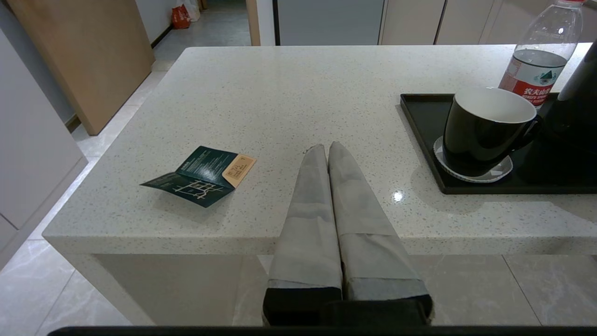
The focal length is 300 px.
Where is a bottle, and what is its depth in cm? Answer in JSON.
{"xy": [544, 50], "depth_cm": 39.6}
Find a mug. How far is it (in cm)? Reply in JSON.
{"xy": [494, 120], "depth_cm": 37.7}
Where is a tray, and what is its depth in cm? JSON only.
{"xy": [554, 169], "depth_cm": 43.0}
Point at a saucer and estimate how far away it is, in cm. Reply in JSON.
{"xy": [500, 171], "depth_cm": 42.2}
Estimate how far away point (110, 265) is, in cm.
41.8
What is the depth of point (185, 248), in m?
0.37
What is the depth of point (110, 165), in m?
0.46
